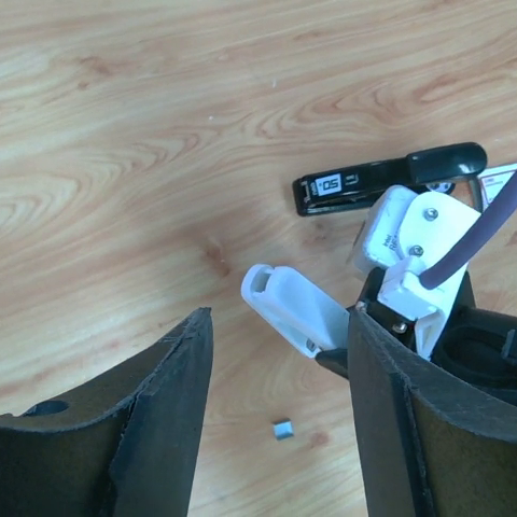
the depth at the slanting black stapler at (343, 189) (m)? 0.364 meters.
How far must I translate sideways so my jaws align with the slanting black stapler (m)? Right by 0.048 meters.
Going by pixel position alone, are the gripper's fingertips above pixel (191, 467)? Yes.
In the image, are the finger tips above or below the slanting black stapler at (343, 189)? Below.
